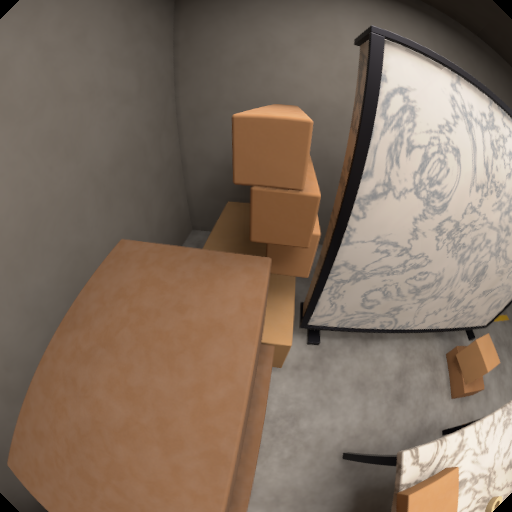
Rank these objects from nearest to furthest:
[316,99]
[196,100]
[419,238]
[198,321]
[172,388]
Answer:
[172,388], [198,321], [419,238], [316,99], [196,100]

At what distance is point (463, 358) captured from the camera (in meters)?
1.009

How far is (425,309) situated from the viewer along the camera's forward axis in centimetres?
114.2

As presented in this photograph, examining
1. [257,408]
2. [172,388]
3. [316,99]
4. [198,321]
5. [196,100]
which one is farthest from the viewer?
[196,100]

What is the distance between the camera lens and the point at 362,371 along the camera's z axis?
132.4 centimetres

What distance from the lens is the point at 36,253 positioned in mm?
608

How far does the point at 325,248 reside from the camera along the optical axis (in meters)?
1.071

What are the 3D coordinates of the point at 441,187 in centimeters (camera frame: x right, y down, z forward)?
(78.7, -29.1, 61.1)

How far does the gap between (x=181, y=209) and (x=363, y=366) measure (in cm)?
234.1

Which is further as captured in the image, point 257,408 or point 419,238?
point 419,238

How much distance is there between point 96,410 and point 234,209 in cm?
199.8

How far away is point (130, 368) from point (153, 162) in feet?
5.335

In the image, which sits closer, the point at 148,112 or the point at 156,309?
the point at 156,309

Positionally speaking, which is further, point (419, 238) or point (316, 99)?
point (316, 99)

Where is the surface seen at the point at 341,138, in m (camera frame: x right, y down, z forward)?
(0.772, -1.061, 1.584)

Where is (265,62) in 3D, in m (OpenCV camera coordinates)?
(0.079, -1.612, 1.224)

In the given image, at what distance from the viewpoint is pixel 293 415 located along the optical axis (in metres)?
1.117

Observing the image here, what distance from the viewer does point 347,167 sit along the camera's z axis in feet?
2.499

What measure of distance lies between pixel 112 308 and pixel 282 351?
95.1 cm

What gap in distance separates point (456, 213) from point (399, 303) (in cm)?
70.0

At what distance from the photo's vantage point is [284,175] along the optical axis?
0.520 metres

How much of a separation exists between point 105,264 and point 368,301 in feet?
4.571

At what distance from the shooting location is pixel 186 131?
1.742 metres
